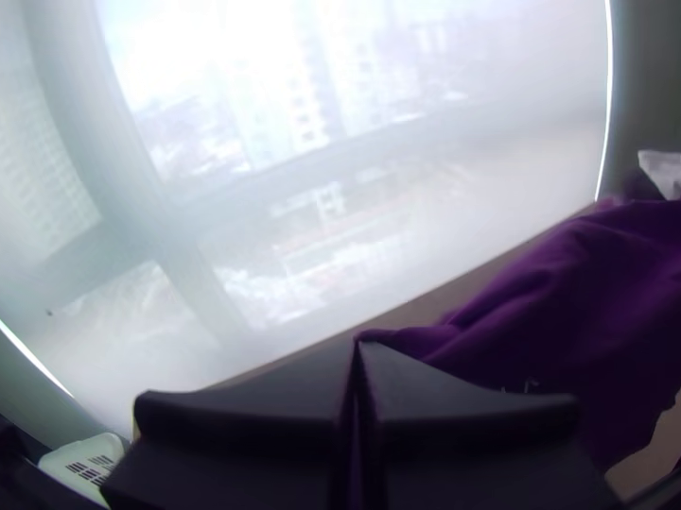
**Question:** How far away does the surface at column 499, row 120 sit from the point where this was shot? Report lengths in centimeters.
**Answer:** Around 65.3 cm

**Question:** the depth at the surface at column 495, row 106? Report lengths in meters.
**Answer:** Around 0.630 m

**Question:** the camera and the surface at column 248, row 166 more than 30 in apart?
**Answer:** No

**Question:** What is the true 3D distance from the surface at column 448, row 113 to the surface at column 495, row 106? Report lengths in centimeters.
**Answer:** Around 13.5 cm

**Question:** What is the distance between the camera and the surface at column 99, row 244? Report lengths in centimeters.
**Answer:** Around 50.9 cm

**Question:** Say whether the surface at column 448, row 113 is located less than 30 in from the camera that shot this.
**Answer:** Yes

